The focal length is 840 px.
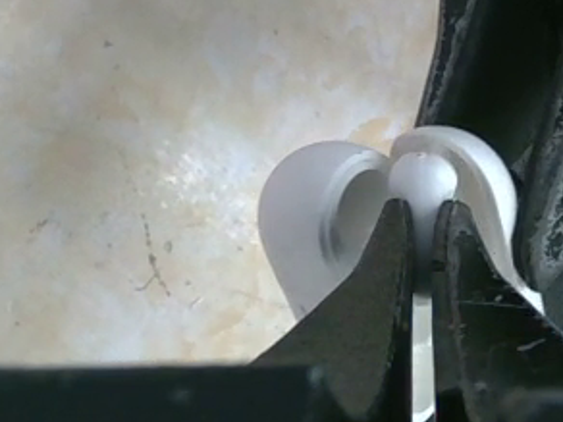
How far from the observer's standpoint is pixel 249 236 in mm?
347

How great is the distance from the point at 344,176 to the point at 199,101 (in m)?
0.192

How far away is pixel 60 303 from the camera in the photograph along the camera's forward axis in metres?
0.310

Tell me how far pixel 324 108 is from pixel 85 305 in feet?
0.414

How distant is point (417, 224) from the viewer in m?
0.139

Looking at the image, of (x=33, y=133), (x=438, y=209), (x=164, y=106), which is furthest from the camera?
(x=164, y=106)

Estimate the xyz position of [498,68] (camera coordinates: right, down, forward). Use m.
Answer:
(0.048, -0.032, 0.180)

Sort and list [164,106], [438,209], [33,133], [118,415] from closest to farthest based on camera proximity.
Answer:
[118,415] → [438,209] → [33,133] → [164,106]

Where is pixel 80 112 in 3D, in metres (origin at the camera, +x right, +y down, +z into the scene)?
(-0.070, -0.036, 0.312)

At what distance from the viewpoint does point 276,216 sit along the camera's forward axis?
0.519 ft

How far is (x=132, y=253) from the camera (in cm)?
32.3

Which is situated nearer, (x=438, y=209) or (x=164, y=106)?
(x=438, y=209)

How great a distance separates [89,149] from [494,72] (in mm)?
177

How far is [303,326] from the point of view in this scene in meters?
0.095

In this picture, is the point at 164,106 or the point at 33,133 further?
the point at 164,106

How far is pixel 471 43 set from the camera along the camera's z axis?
0.172 metres

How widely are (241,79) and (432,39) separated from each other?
4.24 inches

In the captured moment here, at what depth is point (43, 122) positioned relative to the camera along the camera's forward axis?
0.306 m

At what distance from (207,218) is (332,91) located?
0.081 meters

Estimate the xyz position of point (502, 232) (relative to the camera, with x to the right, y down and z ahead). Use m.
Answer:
(0.041, 0.004, 0.152)

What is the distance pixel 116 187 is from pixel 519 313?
0.793ft

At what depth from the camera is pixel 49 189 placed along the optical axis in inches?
12.11
